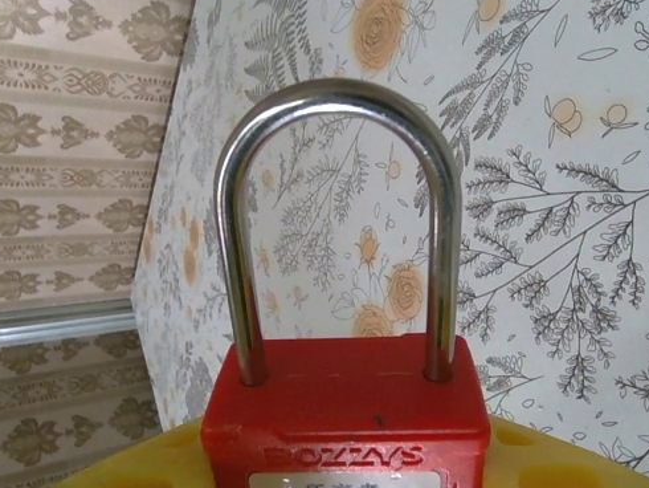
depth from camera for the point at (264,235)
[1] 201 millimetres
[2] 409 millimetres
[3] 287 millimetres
[2]
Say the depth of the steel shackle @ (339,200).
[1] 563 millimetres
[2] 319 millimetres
[2]
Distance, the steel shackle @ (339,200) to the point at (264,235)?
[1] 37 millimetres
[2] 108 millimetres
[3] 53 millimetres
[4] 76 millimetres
[2]
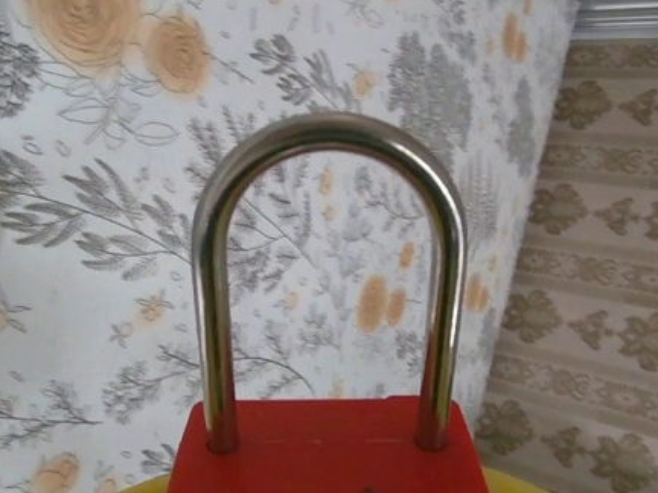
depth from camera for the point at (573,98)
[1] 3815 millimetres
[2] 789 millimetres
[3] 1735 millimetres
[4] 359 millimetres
[2]
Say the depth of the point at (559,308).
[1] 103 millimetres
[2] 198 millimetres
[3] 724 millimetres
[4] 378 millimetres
[3]
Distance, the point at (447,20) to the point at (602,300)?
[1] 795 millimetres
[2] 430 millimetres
[2]
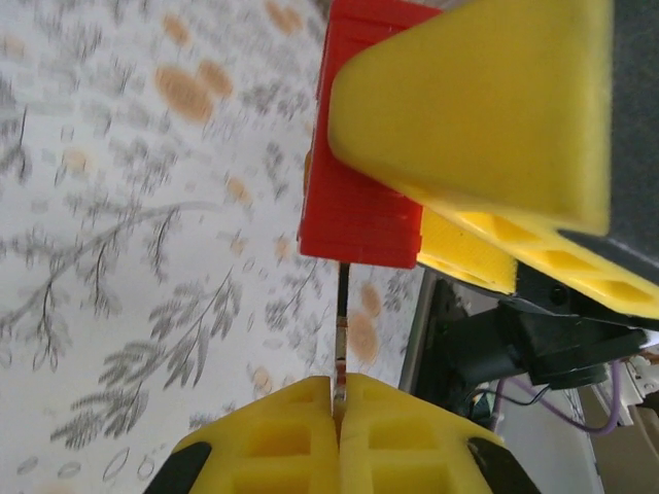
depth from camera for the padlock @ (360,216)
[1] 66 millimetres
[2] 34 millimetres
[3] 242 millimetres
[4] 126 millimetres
[1]
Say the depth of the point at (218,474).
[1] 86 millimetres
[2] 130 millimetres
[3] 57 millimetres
[3]
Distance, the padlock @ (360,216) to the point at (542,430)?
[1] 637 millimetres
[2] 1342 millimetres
[1]
